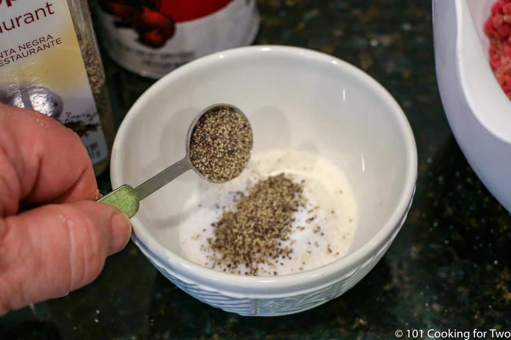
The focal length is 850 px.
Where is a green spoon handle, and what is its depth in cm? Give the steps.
Location: (123, 199)
Edge pixels: (105, 195), (139, 204)
Span in pixels = √((139 - 105)² + (204 - 195)²) = 35 px
Actual span ≈ 1.3 cm
Depth = focal length × actual span / span in pixels = 850 × 1.3 / 35 = 31.6 cm
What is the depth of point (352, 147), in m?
0.380
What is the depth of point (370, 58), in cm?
43.8
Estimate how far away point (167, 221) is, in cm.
36.1
